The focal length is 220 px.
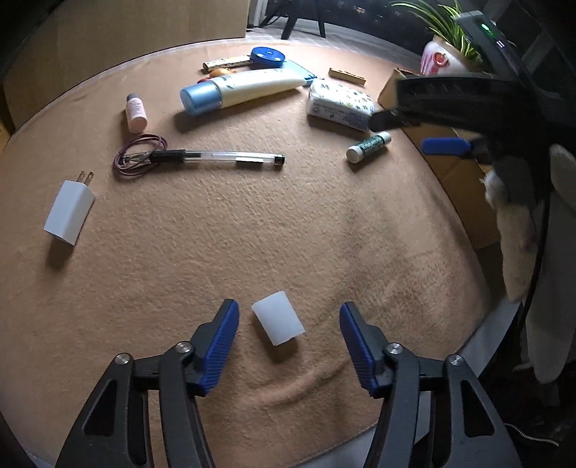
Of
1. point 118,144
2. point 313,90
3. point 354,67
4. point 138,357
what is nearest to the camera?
point 138,357

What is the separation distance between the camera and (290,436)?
10.9cm

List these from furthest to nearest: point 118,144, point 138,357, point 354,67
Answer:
point 354,67
point 118,144
point 138,357

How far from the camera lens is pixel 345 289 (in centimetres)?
15.3

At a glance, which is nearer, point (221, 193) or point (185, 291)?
point (185, 291)

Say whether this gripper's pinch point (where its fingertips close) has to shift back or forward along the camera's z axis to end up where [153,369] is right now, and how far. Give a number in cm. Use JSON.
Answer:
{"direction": "back", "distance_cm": 6.8}

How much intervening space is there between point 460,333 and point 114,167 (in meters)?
0.369

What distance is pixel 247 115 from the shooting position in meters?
0.193

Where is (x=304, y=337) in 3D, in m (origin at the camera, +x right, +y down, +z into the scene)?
(0.010, 0.060, 0.136)

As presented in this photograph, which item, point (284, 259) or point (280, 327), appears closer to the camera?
point (280, 327)

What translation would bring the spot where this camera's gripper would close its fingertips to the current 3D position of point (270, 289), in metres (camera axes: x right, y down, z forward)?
(-0.012, -0.006, 0.012)

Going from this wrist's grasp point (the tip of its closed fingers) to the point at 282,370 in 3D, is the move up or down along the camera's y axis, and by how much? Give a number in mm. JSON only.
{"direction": "down", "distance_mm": 45}

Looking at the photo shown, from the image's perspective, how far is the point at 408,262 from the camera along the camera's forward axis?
0.568 ft

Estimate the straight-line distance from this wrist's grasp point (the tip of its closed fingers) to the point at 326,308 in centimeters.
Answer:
3.1

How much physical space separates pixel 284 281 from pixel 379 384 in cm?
9.5

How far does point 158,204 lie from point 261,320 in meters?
0.113

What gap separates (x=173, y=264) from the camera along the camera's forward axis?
13.5cm

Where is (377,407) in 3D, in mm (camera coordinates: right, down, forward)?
(67, 123, 126)

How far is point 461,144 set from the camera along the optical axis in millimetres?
148

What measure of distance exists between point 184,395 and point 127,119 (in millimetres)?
236

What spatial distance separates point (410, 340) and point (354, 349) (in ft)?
0.315

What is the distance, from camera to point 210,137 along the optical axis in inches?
6.88

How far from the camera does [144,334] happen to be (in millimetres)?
114

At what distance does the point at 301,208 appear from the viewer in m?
0.168

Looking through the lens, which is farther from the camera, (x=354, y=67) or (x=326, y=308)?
(x=354, y=67)

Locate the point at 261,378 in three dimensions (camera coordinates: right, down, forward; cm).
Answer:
(-1.7, 8.3, 12.2)

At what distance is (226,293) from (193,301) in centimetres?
2.2
